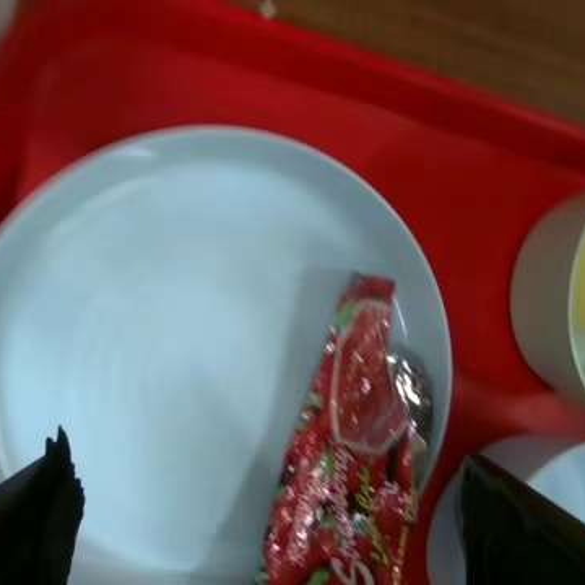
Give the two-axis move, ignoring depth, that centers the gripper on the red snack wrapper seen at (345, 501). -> 31 mm right; 91 mm down
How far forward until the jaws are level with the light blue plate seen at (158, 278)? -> 110 mm
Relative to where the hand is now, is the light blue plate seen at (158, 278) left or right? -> Left
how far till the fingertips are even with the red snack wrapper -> 79 mm
